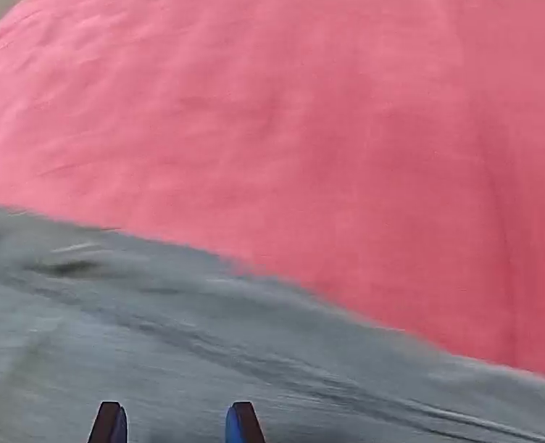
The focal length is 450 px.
How far does the camera sit from the point at (272,315)? Tell me briefly.
Answer:
About 160mm.
how far away is the pink bed at (330,79) from the camera in this shot
Tell me briefly.
Answer:
About 285mm.
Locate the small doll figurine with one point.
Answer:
The camera can't see the small doll figurine from here.
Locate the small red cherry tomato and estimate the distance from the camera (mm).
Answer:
There isn't a small red cherry tomato in this view.
Using depth, how far is the point at (424,265) from the point at (265,44)? Answer in a sentence.
Answer:
It comes to 205mm.
